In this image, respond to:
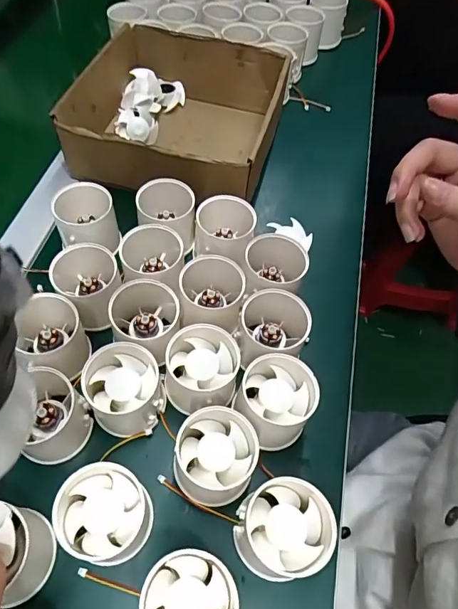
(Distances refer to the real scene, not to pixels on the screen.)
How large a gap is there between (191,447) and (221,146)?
357mm

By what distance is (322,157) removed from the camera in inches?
21.49

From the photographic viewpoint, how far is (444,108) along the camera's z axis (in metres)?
0.260

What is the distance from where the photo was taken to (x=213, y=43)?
1.629 ft

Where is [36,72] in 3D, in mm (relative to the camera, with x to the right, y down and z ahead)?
(-509, -609, 1113)

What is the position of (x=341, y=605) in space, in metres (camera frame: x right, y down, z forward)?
(0.099, 0.267, 0.371)

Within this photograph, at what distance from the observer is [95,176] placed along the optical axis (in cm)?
43.4

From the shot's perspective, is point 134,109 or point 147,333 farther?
point 134,109

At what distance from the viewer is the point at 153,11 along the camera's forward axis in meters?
0.569

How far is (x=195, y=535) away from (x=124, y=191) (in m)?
0.331

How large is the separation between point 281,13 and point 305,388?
0.506 metres

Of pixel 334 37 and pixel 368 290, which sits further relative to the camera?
pixel 368 290

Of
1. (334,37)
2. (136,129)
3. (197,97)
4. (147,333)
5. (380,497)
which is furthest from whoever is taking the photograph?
(334,37)

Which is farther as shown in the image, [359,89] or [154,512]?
[359,89]

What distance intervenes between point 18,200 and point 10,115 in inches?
11.88

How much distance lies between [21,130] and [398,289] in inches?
45.81

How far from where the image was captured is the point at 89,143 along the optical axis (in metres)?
0.397

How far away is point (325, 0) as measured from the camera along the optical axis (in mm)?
601

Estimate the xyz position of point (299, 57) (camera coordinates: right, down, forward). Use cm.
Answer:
(8.6, -30.6, 54.9)

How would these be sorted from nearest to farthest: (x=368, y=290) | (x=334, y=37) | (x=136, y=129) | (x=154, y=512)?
(x=154, y=512) → (x=136, y=129) → (x=334, y=37) → (x=368, y=290)

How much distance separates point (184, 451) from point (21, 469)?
114 millimetres

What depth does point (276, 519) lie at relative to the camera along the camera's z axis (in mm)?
249

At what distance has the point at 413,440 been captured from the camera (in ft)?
1.462
